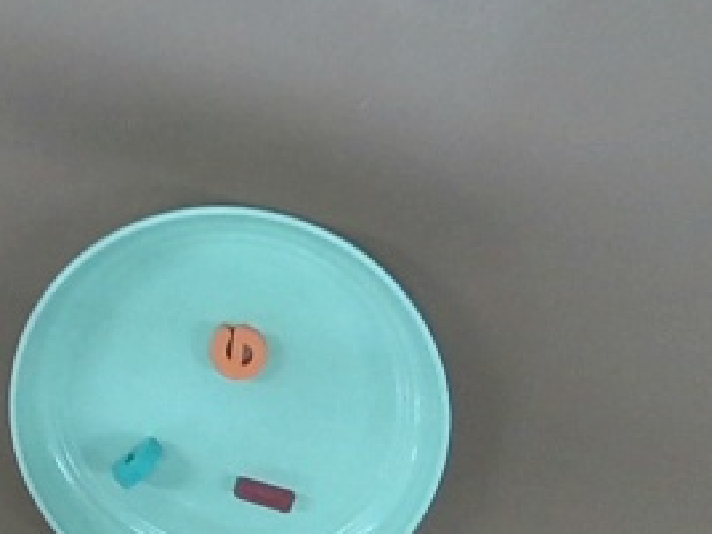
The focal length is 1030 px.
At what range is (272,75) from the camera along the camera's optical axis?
0.438m

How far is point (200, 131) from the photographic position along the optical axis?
0.443 m

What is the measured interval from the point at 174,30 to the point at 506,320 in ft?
0.639

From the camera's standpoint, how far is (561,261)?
0.469 meters

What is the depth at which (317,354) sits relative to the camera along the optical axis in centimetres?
47.0

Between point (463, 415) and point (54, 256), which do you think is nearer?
point (54, 256)

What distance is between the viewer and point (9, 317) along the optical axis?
462 mm

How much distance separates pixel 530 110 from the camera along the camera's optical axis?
1.473 feet

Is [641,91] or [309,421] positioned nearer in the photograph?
[641,91]

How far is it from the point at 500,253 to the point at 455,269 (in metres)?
0.021

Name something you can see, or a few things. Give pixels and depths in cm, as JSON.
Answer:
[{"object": "green plate", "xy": [338, 338], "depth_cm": 46.8}]

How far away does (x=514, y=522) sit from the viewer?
0.504 meters

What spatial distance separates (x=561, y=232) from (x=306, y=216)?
0.111m

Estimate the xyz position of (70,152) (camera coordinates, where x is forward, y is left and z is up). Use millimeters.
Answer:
(442, 126, 51)

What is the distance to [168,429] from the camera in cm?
47.7

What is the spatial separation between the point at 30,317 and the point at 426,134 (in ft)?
0.619

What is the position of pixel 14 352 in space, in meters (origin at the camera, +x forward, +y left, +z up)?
(0.467, 0.160, -0.040)
